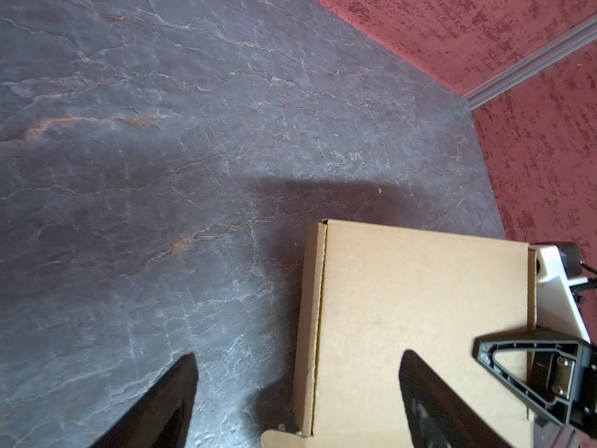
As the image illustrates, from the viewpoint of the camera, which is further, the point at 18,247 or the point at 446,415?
the point at 18,247

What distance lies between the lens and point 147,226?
0.189m

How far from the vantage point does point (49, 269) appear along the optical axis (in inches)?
6.04

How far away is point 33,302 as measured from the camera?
14.6cm

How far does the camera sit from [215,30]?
0.266 meters

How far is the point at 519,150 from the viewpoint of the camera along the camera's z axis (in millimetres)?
638

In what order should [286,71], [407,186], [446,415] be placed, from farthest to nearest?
[407,186]
[286,71]
[446,415]

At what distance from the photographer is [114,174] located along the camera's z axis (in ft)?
0.604

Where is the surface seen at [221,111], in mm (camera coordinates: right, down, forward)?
(-75, -103, 247)

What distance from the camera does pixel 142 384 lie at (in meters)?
0.166

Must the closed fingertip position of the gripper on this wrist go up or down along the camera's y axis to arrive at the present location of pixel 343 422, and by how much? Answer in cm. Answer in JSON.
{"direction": "down", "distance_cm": 8.0}

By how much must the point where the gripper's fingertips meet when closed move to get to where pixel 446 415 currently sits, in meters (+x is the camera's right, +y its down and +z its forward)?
(0.040, -0.004, -0.029)

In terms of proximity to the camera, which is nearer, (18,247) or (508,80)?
(18,247)

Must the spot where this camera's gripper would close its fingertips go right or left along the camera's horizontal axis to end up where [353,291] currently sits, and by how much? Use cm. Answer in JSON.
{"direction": "right", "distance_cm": 4.2}

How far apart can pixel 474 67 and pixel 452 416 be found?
30.64 inches

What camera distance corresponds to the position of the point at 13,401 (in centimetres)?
13.4

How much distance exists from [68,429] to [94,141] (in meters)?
0.170

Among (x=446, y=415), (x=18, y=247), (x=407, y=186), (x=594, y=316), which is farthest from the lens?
(x=594, y=316)

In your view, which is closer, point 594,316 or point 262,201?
point 262,201

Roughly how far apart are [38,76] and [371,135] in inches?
14.21

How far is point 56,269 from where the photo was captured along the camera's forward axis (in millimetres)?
155

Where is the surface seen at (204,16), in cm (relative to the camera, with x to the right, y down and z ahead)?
(-9.9, -20.3, 26.2)

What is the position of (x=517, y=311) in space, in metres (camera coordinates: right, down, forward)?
(0.196, 0.073, 0.226)

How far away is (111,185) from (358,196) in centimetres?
26.3

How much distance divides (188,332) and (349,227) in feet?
0.461

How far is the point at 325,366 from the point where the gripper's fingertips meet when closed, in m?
0.097

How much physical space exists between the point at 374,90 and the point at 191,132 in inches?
12.74
